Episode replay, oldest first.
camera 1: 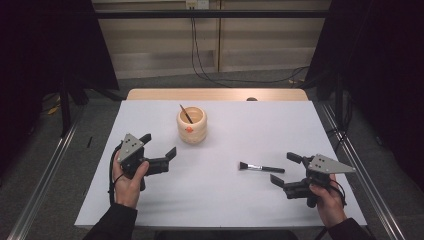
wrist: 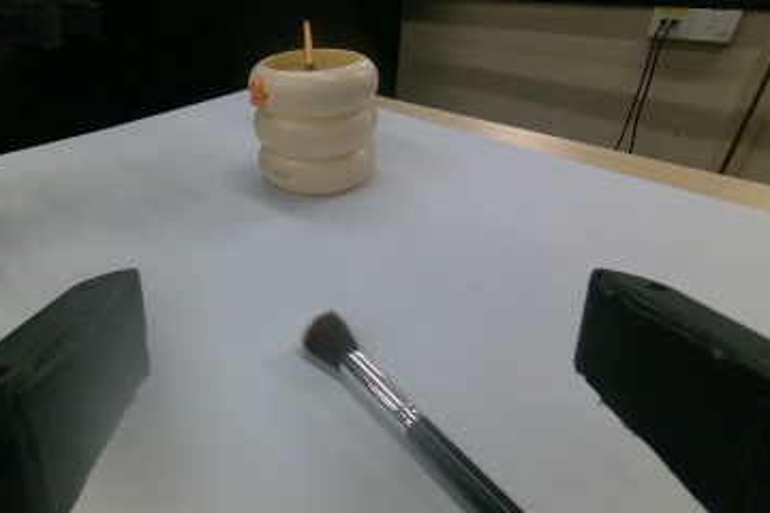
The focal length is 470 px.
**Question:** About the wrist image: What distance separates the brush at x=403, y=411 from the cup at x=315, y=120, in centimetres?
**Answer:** Measured point to point, the brush at x=403, y=411 and the cup at x=315, y=120 are 22.8 cm apart.

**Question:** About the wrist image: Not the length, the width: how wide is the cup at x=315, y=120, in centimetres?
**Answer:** The real width of the cup at x=315, y=120 is roughly 9.5 cm.

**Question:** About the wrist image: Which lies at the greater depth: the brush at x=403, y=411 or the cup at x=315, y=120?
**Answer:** Of the two, the brush at x=403, y=411 and the cup at x=315, y=120, the farther is the cup.

